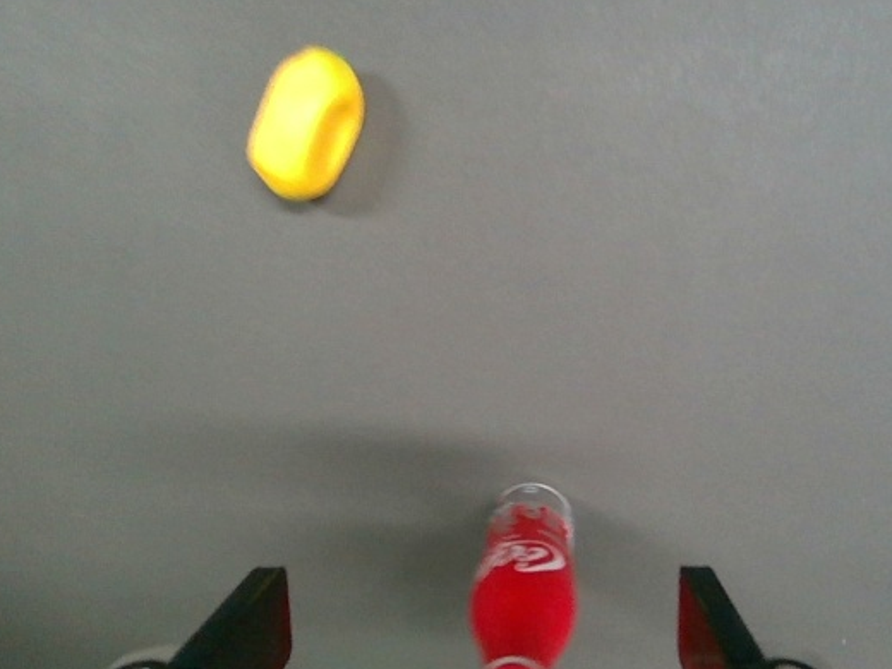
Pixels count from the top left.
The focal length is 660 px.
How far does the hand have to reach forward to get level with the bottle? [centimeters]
10.9 centimetres.
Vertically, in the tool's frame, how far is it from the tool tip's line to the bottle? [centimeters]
8.1 centimetres down.
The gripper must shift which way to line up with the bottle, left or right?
Right.
